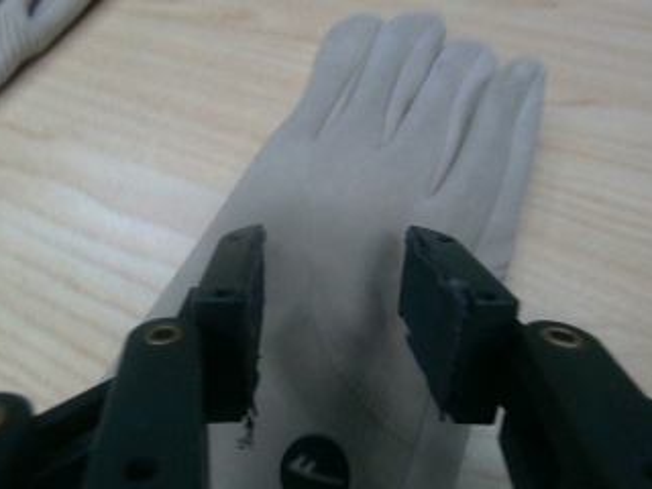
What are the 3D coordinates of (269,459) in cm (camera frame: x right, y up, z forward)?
(-1.2, -4.6, 9.4)

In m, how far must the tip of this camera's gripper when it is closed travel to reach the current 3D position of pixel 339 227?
0.026

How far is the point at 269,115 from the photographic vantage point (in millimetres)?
167

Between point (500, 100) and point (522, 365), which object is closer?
point (522, 365)

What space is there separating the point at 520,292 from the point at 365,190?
0.057 meters

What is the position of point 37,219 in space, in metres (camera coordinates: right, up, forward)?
(-0.094, 0.008, 0.137)

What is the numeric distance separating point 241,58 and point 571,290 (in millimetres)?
149

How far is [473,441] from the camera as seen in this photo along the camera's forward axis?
0.096m

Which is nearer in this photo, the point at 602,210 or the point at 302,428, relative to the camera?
the point at 302,428

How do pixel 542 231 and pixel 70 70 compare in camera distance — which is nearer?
pixel 542 231

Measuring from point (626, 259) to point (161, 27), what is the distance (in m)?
0.199

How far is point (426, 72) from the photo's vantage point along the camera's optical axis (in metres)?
0.179

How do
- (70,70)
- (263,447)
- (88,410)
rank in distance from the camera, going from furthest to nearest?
(70,70) > (263,447) > (88,410)

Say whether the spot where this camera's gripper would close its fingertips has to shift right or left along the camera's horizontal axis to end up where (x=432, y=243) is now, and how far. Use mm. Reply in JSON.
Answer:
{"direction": "right", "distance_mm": 23}

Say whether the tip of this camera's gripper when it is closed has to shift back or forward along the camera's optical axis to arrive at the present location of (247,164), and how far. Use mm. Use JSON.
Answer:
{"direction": "forward", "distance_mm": 40}

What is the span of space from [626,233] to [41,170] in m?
0.198

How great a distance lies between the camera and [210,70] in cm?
17.7

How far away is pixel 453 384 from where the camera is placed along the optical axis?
77 mm

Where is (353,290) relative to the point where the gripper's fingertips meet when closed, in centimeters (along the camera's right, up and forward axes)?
(0.7, -0.6, 0.6)

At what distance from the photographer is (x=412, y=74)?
0.177 meters

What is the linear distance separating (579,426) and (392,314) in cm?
6.1

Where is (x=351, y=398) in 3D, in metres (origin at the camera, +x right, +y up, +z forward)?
(0.005, -0.035, 0.100)

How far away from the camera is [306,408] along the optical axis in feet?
0.324

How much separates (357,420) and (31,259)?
10.8cm

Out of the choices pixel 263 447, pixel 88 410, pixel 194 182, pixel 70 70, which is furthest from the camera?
pixel 70 70

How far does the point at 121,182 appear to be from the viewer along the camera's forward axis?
0.146 meters

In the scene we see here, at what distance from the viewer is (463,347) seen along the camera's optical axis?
7.5 cm
